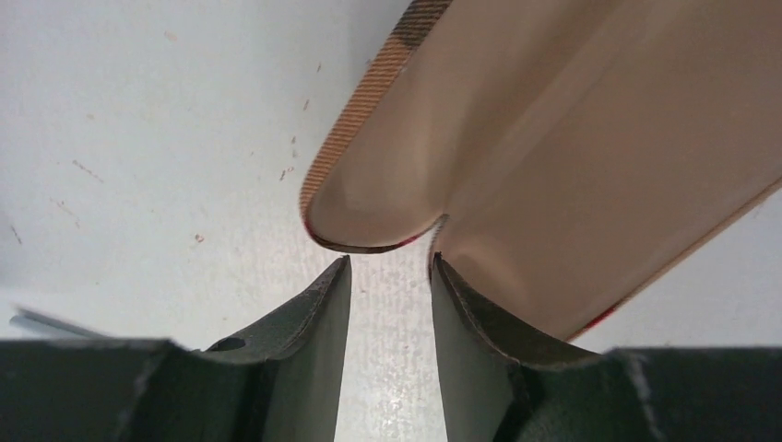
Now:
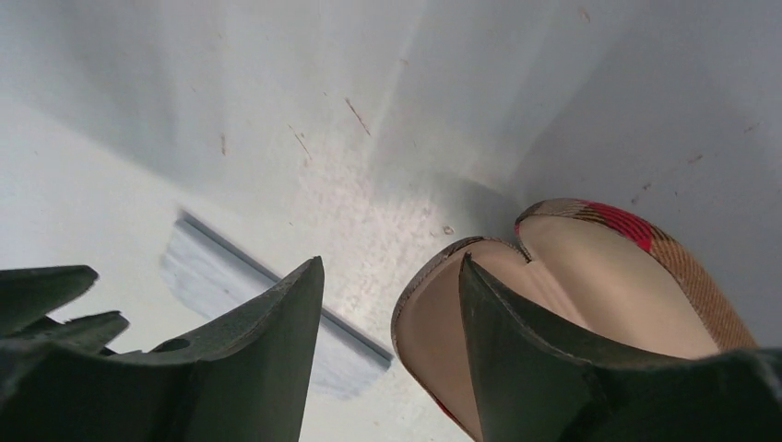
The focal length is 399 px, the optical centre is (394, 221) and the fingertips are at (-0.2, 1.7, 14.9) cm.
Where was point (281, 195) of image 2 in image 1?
[77, 261]
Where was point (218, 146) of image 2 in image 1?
[13, 238]
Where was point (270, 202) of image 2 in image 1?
[73, 270]
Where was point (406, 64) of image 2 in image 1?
[93, 118]
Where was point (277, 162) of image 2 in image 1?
[58, 233]
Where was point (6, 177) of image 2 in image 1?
out of view
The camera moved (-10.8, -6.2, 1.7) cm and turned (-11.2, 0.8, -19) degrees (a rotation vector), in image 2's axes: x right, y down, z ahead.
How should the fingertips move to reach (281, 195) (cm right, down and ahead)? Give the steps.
Match in image 1: (77, 261)
Lens distortion: small
Without the rotation = (77, 261) rotated by (11.2, -0.8, 19) degrees = (77, 74)
Parallax in x = 77 − 281 = -204 px
Pixels from centre = 77 − 394 = -317 px
Depth = (focal length × move right − pixels from centre × move ahead) ÷ parallax = (399 × (-10.8) − (-317) × 1.7) ÷ (-204) = (-4309.2 − (-538.9)) ÷ (-204) = -3770.3 ÷ (-204) = 18.5 cm
Right of the camera = (x − centre x) × depth ÷ focal length = (281 − 394) × 18.5 ÷ 399 = -5.2 cm
Down from the camera = (y − centre y) × depth ÷ focal length = (195 − 221) × 18.5 ÷ 399 = -1.2 cm
Offset = (right, down, depth) − fingertips = (-5.2, -1.2, 18.5) − (-0.2, 1.7, 14.9) = (-5.0, -2.9, 3.6) cm
Is that point where the fingertips would close? no
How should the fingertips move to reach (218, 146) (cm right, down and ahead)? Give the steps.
Match in image 1: (13, 238)
Lens distortion: small
Without the rotation = (13, 238) rotated by (11.2, -0.8, 19) degrees = (15, 26)
Parallax in x = 15 − 218 = -203 px
Pixels from centre = 15 − 394 = -379 px
Depth = (focal length × move right − pixels from centre × move ahead) ÷ parallax = (399 × (-10.8) − (-379) × 1.7) ÷ (-203) = (-4309.2 − (-644.3)) ÷ (-203) = -3664.9 ÷ (-203) = 18.1 cm
Right of the camera = (x − centre x) × depth ÷ focal length = (218 − 394) × 18.1 ÷ 399 = -8.0 cm
Down from the camera = (y − centre y) × depth ÷ focal length = (146 − 221) × 18.1 ÷ 399 = -3.4 cm
Offset = (right, down, depth) − fingertips = (-8.0, -3.4, 18.1) − (-0.2, 1.7, 14.9) = (-7.8, -5.1, 3.2) cm
Is that point where the fingertips would close? no
